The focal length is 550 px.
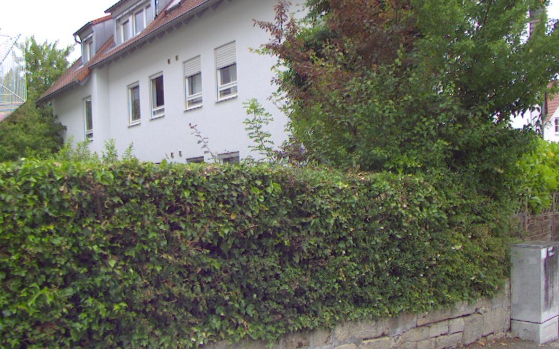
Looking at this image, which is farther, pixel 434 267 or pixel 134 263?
pixel 434 267

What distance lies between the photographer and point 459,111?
6.10 m

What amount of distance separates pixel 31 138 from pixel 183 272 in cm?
1839

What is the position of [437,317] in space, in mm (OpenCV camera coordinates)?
(1555, 1390, 5696)

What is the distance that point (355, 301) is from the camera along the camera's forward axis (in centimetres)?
495

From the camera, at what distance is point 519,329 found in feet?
21.9

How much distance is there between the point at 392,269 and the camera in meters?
5.28

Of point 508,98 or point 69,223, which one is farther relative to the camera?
point 508,98

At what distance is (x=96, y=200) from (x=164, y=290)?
75cm

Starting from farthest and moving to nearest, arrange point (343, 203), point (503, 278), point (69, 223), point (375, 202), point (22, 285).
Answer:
point (503, 278)
point (375, 202)
point (343, 203)
point (69, 223)
point (22, 285)

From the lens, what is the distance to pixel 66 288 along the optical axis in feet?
10.3

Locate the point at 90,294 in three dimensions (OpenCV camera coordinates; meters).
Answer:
(-1.16, 0.71, 3.21)

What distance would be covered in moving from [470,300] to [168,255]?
3.82 metres

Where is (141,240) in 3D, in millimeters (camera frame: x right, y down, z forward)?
(-883, 404, 3411)

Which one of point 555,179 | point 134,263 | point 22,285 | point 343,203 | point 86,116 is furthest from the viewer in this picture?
point 86,116

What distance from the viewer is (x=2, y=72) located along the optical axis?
711 cm

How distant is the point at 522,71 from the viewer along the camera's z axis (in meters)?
5.95

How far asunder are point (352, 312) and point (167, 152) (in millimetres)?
12771

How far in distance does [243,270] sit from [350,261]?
1.15 m

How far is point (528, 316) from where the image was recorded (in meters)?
6.65

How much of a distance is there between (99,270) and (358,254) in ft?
7.95

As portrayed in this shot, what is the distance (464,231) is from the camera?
6.04m
